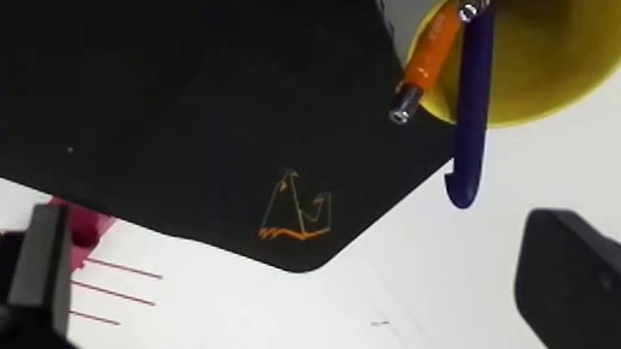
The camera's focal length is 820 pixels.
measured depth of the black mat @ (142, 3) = 380mm.
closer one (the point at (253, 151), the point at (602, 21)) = The point at (602, 21).
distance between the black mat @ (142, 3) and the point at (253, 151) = 120mm.
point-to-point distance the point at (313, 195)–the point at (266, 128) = 67mm.
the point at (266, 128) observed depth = 458mm.
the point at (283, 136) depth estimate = 465mm.
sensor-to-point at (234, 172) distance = 479mm.
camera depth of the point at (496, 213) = 551mm.
